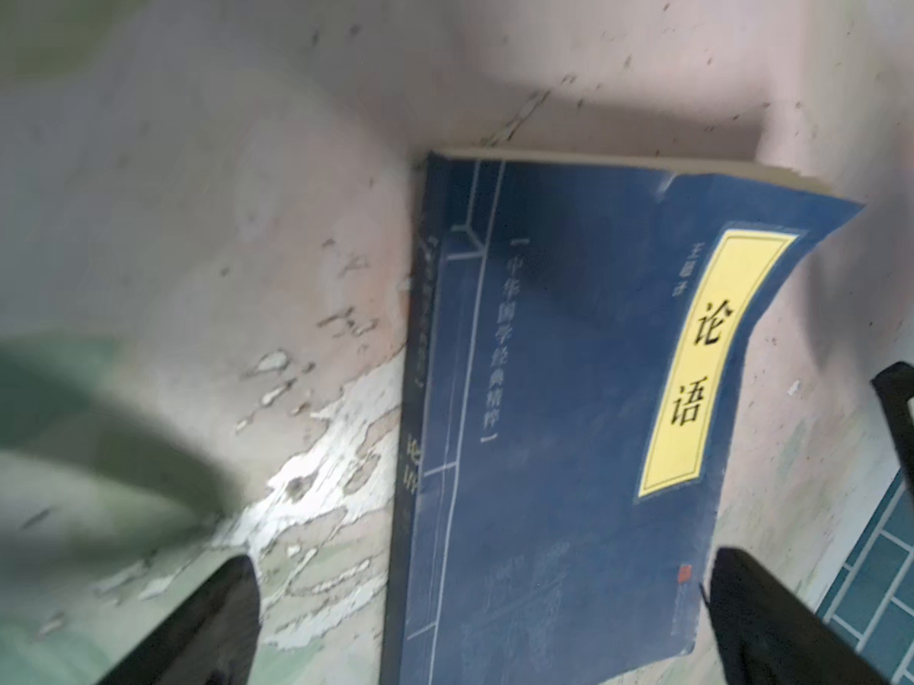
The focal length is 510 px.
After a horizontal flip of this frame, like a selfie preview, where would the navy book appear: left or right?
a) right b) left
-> b) left
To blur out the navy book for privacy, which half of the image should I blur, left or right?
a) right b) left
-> a) right
